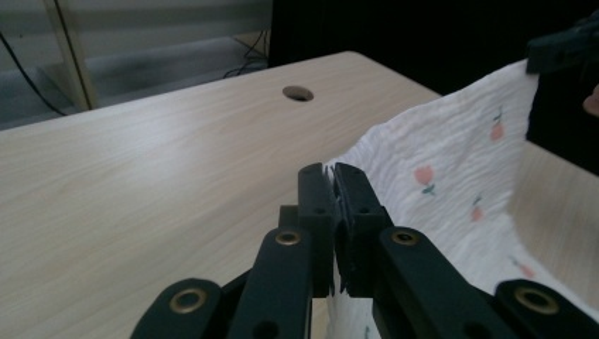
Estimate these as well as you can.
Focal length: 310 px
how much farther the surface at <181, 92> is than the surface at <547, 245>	3.5 inches
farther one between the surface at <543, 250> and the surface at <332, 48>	the surface at <332, 48>
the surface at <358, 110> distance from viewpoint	18.5 inches
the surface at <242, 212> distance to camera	11.4 inches
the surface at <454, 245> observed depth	10.6 inches
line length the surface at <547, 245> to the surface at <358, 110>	11.3 inches
